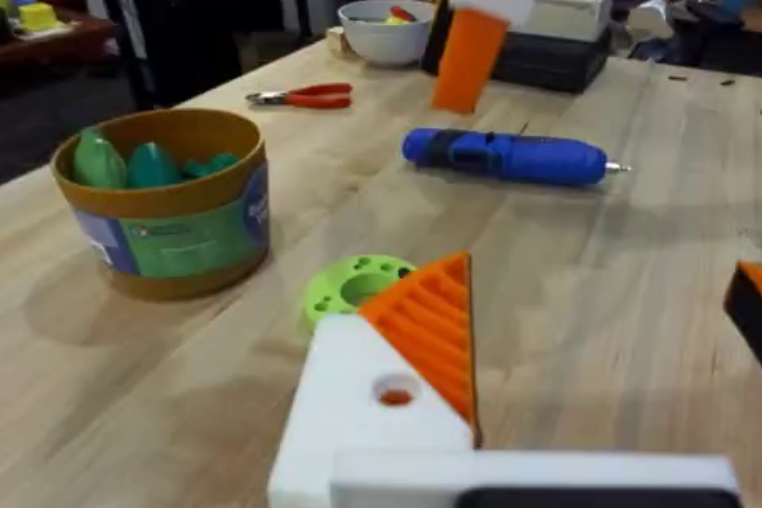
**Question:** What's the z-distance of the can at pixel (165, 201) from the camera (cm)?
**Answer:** 36.8 centimeters.

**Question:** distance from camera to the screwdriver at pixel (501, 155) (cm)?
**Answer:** 56.4 centimeters.

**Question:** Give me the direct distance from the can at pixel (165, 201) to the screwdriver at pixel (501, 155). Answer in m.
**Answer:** 0.306 meters.

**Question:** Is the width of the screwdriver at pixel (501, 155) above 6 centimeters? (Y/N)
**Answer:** N.

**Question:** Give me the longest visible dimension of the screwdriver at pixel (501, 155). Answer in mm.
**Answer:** 210 millimeters.

